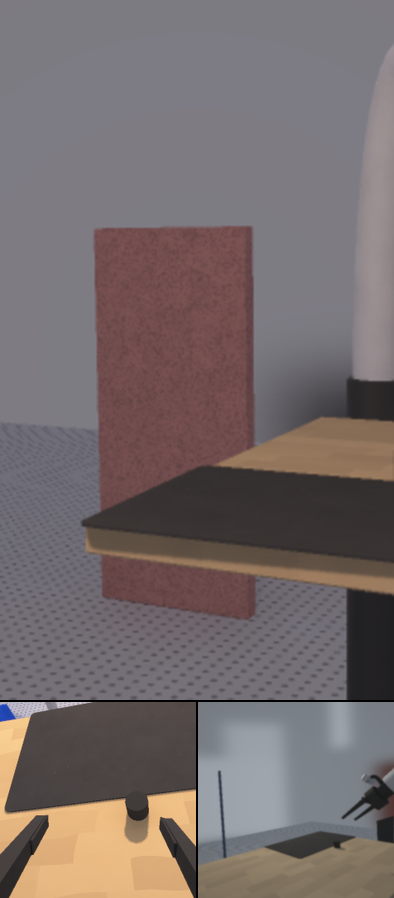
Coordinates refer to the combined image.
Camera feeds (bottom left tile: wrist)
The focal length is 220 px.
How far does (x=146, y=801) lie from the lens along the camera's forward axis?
10.51 inches

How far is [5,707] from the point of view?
5.936 feet

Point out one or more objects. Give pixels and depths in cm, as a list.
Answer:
- cap [136, 805]: 26.7 cm

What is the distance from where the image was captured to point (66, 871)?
0.900 feet

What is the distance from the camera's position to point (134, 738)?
359 millimetres

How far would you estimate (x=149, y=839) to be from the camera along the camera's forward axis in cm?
27.1

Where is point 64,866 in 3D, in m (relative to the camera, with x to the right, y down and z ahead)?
(-0.039, 0.079, 0.277)

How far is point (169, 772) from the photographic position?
31.0cm

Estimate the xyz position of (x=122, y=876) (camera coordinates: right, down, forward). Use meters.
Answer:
(0.029, 0.084, 0.257)

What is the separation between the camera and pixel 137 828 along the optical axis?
0.924 feet

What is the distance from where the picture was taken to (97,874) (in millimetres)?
264
